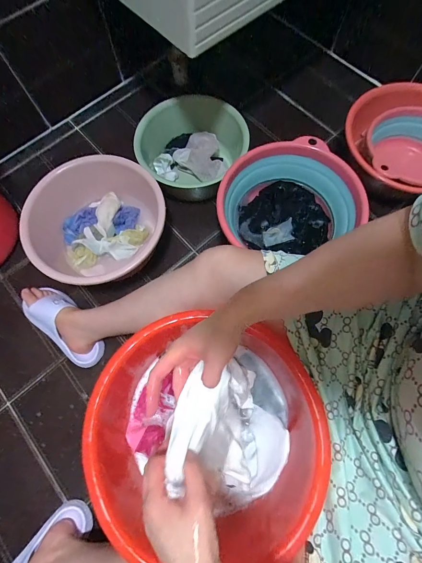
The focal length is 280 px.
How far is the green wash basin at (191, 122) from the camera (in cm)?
82.7
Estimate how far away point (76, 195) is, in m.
0.692
